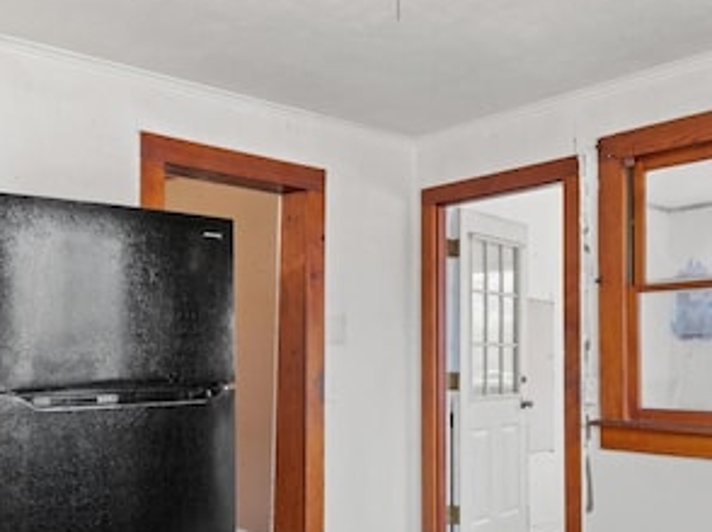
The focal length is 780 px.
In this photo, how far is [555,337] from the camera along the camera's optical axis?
5.54 meters

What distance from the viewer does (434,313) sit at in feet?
14.5

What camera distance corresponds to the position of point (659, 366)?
3488 millimetres

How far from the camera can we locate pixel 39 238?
7.35 ft

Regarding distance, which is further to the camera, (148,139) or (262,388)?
(262,388)

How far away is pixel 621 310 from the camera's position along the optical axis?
3.56m

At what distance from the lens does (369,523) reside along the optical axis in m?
4.16

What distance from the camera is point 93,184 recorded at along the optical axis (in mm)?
3300

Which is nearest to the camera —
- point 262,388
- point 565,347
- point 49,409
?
point 49,409

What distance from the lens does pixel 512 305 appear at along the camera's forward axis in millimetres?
4912

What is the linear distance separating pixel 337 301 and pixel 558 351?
2092 millimetres

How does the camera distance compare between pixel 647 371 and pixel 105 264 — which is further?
pixel 647 371

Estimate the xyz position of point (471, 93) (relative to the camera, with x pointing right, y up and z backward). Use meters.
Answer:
(0.54, 0.79, -3.82)

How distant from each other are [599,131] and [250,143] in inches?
64.9

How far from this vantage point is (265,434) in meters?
4.84

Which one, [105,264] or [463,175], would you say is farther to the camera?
[463,175]

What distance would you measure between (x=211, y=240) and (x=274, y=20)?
3.00 feet

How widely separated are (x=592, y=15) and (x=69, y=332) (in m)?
2.15

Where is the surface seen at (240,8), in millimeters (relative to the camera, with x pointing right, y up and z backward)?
(-409, 893, -2893)

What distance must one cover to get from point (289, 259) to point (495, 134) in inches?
49.6

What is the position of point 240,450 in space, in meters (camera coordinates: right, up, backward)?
(-0.76, -1.22, -4.97)

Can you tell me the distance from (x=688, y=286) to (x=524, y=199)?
76.3 inches

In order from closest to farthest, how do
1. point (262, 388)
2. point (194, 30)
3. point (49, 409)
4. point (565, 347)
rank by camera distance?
point (49, 409) < point (194, 30) < point (565, 347) < point (262, 388)
